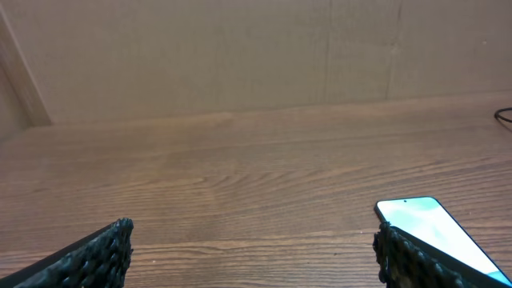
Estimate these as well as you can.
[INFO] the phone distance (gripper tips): 27.8cm
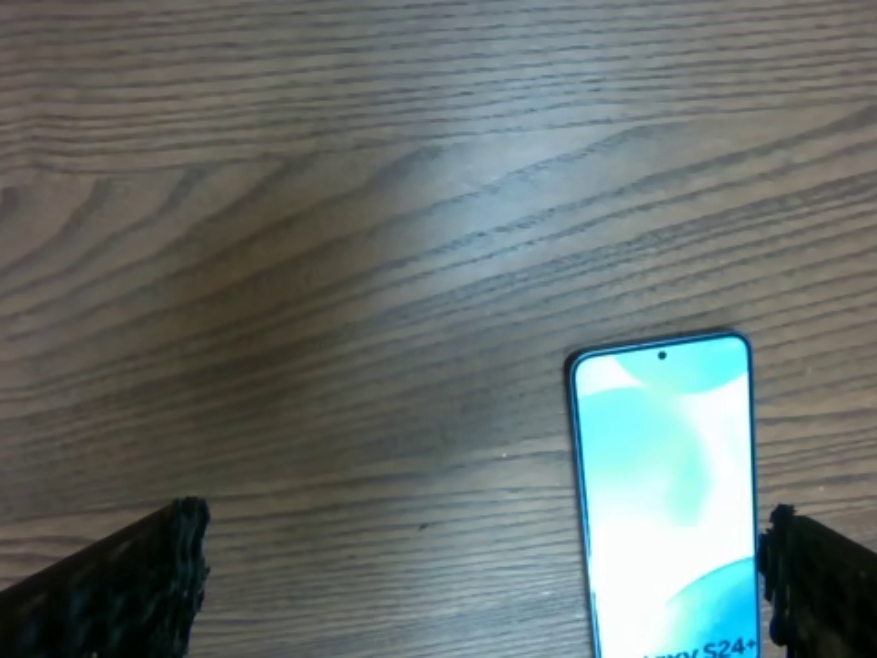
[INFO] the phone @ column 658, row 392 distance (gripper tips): 15.8cm
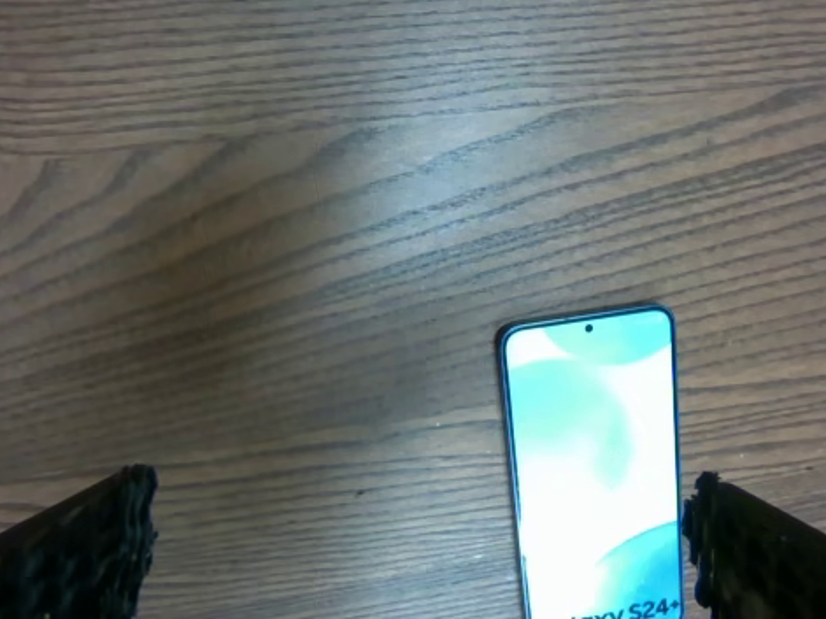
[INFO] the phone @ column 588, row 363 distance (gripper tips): 15.8cm
